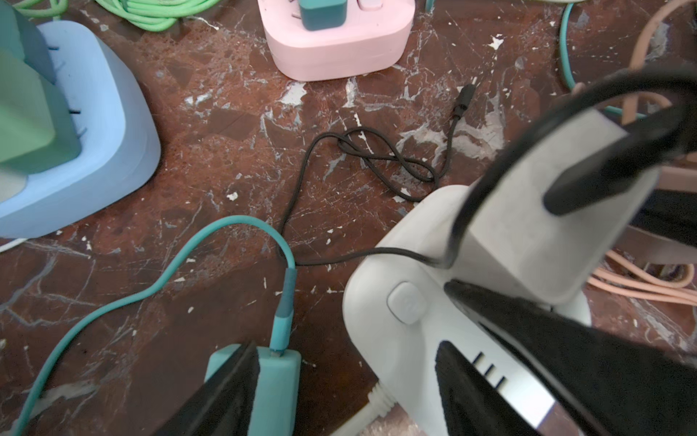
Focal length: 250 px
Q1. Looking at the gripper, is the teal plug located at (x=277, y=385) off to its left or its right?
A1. Left.

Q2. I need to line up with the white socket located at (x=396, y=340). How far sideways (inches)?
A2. 0.9 inches right.

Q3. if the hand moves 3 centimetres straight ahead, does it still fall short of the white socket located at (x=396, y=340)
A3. No.

